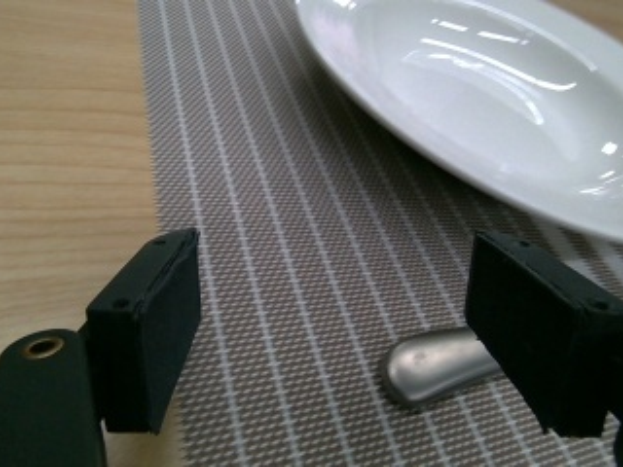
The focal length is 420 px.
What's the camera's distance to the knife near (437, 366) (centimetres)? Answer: 11.9
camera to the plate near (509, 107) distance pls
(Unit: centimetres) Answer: 23.1
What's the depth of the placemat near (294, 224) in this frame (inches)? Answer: 5.8
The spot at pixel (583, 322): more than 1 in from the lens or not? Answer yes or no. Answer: yes
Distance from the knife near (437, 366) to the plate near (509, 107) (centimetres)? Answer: 16.9
